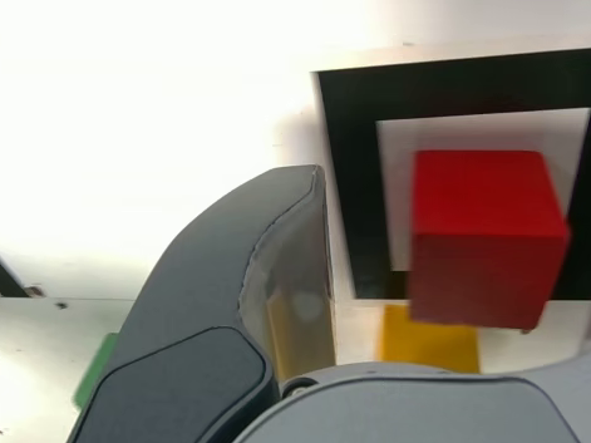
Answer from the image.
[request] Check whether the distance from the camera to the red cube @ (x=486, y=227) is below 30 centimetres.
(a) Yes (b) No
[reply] (a) Yes
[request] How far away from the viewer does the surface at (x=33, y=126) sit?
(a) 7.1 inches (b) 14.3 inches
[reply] (a) 7.1 inches
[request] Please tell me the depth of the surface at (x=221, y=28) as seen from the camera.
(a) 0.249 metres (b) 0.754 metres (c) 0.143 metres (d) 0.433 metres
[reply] (c) 0.143 metres
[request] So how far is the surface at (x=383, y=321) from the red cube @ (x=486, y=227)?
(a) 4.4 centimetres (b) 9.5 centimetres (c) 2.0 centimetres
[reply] (b) 9.5 centimetres
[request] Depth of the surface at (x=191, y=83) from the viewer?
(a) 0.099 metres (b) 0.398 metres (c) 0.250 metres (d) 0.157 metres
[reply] (d) 0.157 metres
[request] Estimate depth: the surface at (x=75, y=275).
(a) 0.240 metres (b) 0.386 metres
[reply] (a) 0.240 metres
